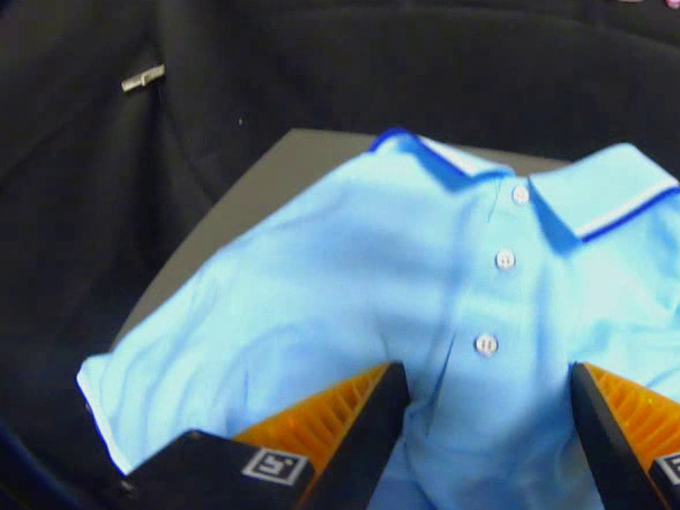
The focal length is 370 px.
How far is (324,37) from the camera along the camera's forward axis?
64.1 centimetres

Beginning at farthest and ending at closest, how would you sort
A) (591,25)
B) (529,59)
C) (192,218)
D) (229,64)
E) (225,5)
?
(192,218) → (229,64) → (225,5) → (529,59) → (591,25)

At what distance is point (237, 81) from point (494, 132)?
640mm

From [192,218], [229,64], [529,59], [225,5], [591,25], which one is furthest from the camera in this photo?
[192,218]

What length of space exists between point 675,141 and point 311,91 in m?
0.818

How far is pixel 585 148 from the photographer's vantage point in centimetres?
61.2

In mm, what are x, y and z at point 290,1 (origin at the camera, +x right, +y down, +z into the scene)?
(-172, -565, 592)

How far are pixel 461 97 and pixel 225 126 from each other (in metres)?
0.568

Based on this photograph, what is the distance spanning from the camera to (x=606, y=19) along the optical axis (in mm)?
379

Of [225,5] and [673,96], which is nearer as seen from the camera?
[673,96]

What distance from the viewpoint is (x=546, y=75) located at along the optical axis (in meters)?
0.527

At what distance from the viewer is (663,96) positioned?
43.2cm

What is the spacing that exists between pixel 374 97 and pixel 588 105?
0.443m

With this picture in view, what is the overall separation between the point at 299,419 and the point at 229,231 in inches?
7.47

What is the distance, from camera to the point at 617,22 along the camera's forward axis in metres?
0.373

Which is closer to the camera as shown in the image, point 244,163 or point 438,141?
point 438,141

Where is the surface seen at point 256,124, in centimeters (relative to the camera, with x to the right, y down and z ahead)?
(-24.5, -36.9, 90.7)

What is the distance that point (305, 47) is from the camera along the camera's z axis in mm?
678

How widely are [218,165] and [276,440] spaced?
2.921 ft

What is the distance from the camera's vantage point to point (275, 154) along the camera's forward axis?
1.054 ft

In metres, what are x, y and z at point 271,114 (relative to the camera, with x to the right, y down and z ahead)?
(-0.199, -0.384, 0.873)

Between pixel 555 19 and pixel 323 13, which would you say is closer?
pixel 555 19

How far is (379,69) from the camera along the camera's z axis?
66.2 centimetres
